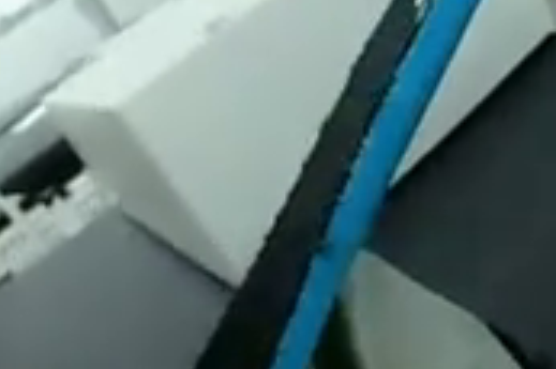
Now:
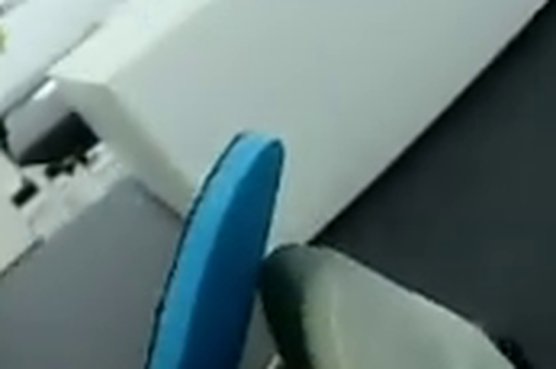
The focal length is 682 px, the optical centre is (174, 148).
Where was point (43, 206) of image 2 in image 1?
[16, 238]
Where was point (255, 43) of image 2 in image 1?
[254, 78]
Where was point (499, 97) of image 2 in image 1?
[481, 140]
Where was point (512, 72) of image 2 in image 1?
[494, 116]
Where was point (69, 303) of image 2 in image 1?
[53, 325]
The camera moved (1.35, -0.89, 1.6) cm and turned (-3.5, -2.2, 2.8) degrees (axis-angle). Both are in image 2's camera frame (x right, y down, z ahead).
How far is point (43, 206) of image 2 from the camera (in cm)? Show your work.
Same point in image 1: (16, 238)
Lens distortion: small
Corrected for the turn = (16, 238) rotated by (3.5, 2.2, -2.8) degrees = (48, 202)
Shift in x = 48 - 43 = 5 px, too small to triangulate
Depth ≈ 380.4 cm
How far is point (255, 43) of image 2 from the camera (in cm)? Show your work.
Same point in image 1: (254, 78)
Lens distortion: small
Corrected for the turn = (254, 78) rotated by (3.5, 2.2, -2.8) degrees = (277, 31)
Shift in x = 277 - 255 = 22 px
Pixels from centre = 277 - 174 = 103 px
Depth = (focal length * move right - pixels from centre * move ahead) / shift = (682 * 1.35 - 103 * 1.6) / 22 = (920.7 - 164.8) / 22 = 755.9 / 22 = 34.4 cm
